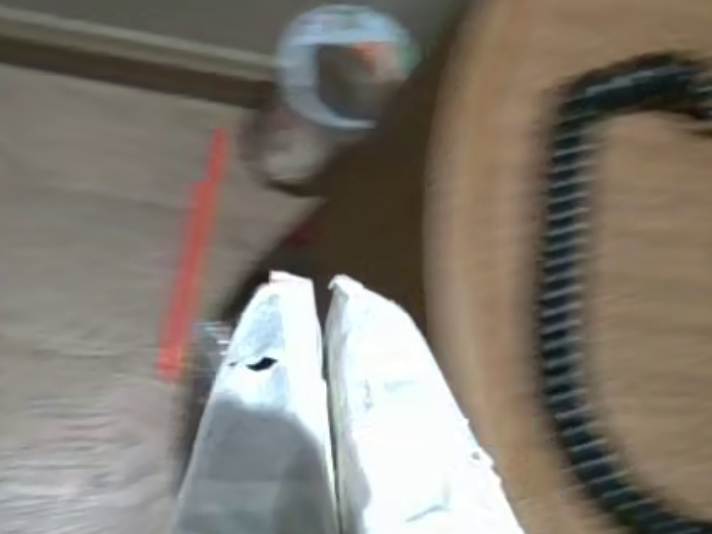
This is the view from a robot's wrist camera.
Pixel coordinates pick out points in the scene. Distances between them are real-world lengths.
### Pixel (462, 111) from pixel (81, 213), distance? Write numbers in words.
Sixty-six centimetres.

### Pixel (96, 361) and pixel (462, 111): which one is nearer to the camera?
Pixel (462, 111).

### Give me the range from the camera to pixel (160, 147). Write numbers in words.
Ninety-nine centimetres.

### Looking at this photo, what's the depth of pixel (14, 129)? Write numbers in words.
Ninety-five centimetres.

